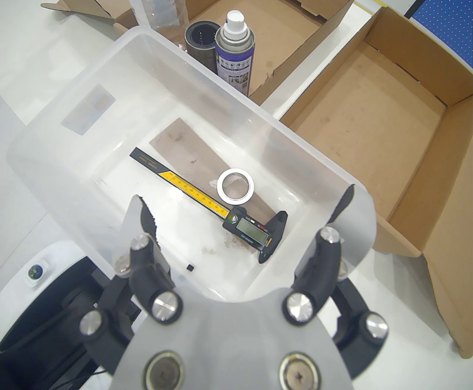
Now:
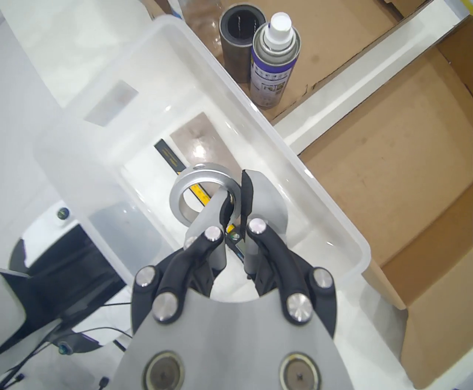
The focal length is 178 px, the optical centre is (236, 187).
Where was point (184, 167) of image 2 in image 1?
[167, 169]
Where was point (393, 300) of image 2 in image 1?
[406, 250]
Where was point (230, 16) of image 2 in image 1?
[193, 30]
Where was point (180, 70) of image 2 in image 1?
[153, 85]
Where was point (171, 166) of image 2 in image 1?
[150, 169]
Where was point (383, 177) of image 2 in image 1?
[354, 147]
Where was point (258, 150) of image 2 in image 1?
[237, 142]
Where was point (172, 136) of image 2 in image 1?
[151, 143]
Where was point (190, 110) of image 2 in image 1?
[167, 118]
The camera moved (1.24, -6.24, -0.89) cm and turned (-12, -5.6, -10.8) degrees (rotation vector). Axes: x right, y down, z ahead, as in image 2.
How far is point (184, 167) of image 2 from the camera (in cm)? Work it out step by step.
Match in image 1: (167, 169)
Lens distortion: small
With the camera's turn undone = (167, 169) rotated by (12, 5.6, 10.8) degrees = (192, 120)
Disparity in y = 120 - 167 = -47 px
Pixels from centre = 120 - 187 = -67 px
Depth = (focal length · move down - pixels from centre · move ahead) / disparity = (178 · (-6.24) - (-67) · (-0.89)) / (-47) = (-1110.72 - 59.63) / (-47) = -1170.35 / (-47) = 24.9 cm
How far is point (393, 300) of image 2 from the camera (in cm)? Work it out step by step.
Match in image 1: (406, 250)
Lens distortion: too large to triangulate
Depth ≈ 18.8 cm
